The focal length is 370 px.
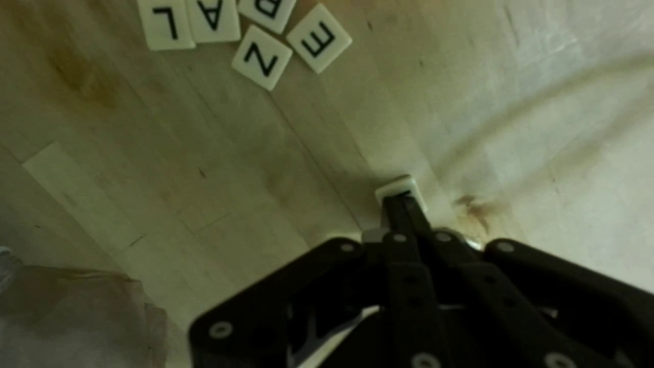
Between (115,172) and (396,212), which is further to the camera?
(115,172)

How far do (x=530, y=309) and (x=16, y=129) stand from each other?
0.211 m

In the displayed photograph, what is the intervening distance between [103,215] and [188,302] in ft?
0.206

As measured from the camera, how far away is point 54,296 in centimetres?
19.7

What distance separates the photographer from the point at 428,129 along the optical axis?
0.159 meters

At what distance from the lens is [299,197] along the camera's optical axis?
175mm

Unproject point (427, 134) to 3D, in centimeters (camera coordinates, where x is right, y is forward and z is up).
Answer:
(4.2, 16.0, 2.2)

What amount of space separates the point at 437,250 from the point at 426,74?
0.072m

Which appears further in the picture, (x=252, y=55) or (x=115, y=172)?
(x=115, y=172)

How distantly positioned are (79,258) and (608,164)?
25.7 centimetres

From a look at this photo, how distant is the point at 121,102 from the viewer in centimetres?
16.1

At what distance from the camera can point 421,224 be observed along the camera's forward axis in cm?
14.1

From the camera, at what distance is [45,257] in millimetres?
197

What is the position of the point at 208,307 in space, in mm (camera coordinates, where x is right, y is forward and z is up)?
(-67, 205, -67)

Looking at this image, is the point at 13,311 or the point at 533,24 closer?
the point at 533,24

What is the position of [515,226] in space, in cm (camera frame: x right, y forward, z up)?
(8.7, 17.6, -1.9)

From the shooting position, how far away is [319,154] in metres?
0.166

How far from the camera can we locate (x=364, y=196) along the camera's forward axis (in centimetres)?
17.3

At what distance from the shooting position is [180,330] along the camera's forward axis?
0.213 metres

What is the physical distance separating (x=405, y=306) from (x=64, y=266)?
0.637 ft

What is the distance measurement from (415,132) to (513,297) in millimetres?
86
